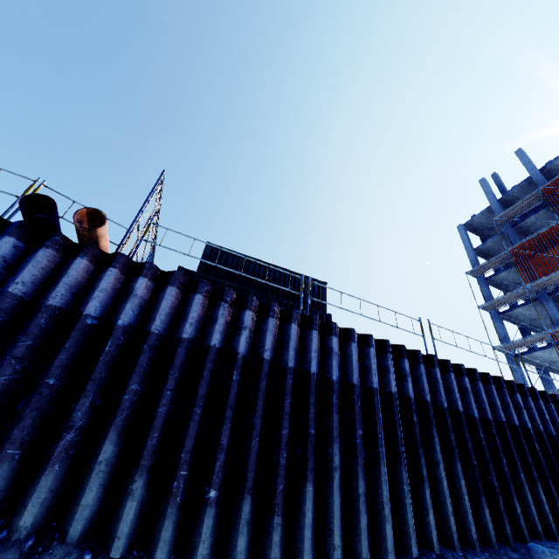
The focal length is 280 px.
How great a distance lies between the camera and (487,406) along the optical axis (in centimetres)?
701

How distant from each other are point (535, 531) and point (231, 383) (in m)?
7.14

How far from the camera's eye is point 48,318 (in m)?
4.08

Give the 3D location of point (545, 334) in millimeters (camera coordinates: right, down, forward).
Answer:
(19492, 4001, 20484)

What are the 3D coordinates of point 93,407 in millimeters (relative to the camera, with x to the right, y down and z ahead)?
(-2550, 1750, 3822)

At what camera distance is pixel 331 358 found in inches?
228

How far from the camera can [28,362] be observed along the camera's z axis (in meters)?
3.79

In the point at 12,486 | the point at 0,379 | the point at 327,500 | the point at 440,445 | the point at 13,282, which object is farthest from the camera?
the point at 440,445

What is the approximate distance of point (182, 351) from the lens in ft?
15.1

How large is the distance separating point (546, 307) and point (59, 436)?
30986mm

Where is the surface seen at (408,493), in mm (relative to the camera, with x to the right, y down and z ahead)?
(2308, 3842, 5008)

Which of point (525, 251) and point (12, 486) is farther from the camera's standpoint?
point (525, 251)

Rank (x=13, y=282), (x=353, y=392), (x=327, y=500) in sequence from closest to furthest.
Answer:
(x=13, y=282) < (x=327, y=500) < (x=353, y=392)

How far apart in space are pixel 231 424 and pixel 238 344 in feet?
4.28

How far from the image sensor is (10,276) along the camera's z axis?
4246 millimetres

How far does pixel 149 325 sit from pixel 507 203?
37830 millimetres

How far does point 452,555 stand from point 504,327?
27.0 meters

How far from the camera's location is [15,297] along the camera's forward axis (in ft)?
13.2

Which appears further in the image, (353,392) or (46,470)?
(353,392)

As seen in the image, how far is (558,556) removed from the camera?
4949 mm

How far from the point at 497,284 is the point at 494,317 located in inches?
179

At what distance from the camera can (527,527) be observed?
5.86m
